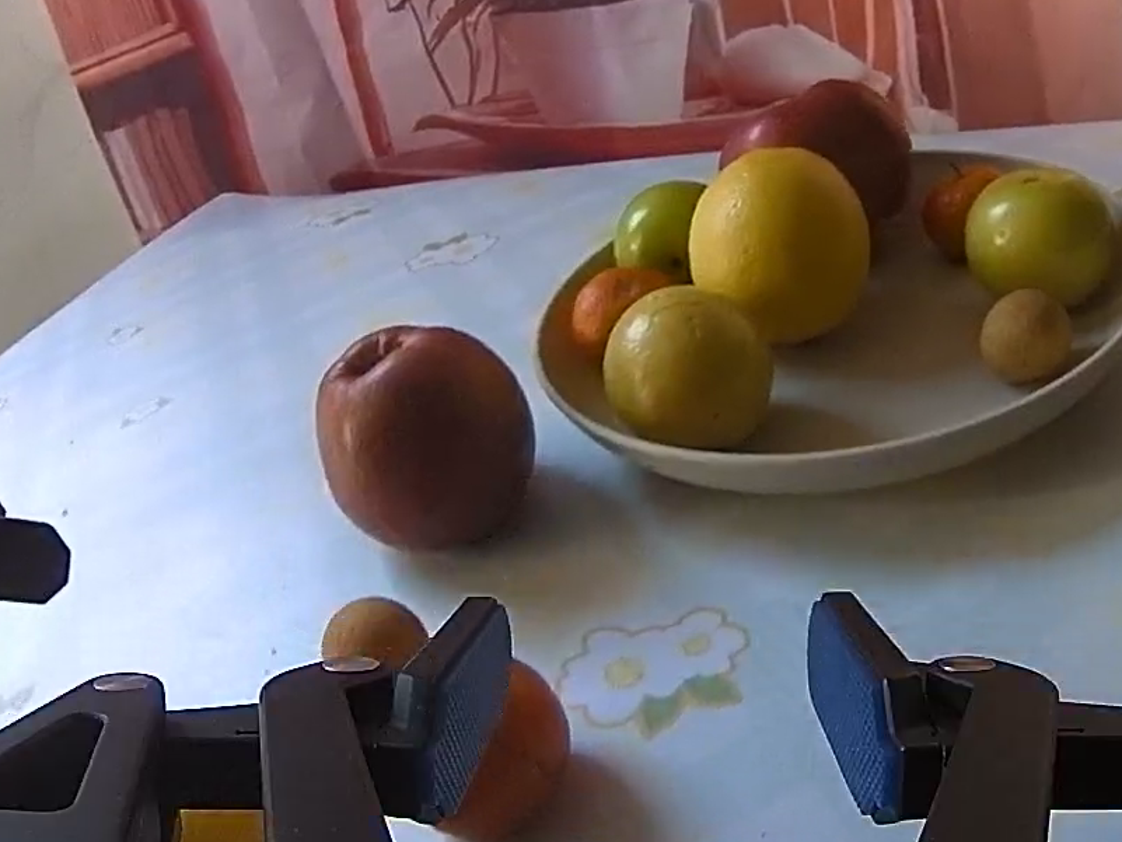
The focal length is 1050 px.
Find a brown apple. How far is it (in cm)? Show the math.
Location: (420, 412)
Endpoints: (407, 325), (444, 548)
Apparent span = √((444 - 407)² + (548 - 325)²) = 226 px
Physical span ≈ 6.2 cm
Distance from the camera = focal length × physical span / apparent span = 1050 × 6.2 / 226 = 28.8 cm
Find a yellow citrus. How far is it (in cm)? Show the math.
Location: (778, 230)
Endpoints: (710, 184), (859, 298)
Apparent span = √((859 - 710)² + (298 - 184)²) = 188 px
Physical span ≈ 5.7 cm
Distance from the camera = focal length × physical span / apparent span = 1050 × 5.7 / 188 = 31.8 cm
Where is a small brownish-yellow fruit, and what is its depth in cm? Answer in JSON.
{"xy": [1027, 331], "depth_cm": 27.4}
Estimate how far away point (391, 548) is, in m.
0.287
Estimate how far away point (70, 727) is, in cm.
7.7
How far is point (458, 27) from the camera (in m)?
0.672
